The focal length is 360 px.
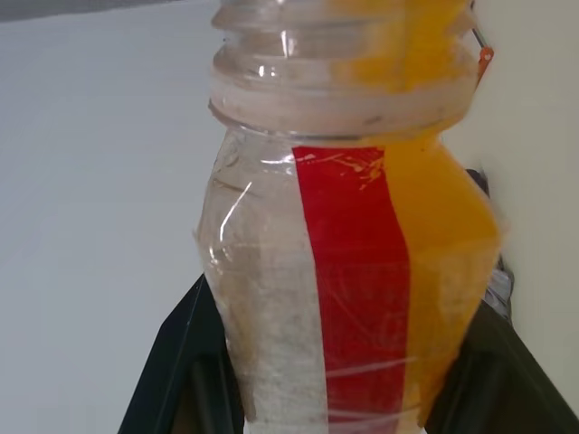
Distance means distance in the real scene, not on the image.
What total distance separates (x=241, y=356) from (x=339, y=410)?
2.0cm

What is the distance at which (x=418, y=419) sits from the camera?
6.7 centimetres

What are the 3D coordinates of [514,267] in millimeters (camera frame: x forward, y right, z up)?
(414, 260, -54)

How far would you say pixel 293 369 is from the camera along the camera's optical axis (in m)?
0.06

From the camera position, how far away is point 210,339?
0.204 feet

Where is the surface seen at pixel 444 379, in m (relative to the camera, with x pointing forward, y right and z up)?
(0.066, 0.028, -0.030)

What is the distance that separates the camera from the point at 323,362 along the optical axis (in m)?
0.06

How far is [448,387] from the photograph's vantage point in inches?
2.63

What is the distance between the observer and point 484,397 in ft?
0.21

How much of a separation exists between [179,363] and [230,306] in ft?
0.04

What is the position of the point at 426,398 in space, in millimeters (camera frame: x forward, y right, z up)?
(66, 25, -33)

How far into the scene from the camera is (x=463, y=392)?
0.07 m

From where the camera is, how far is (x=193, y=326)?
6.4 cm

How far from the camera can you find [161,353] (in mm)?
63
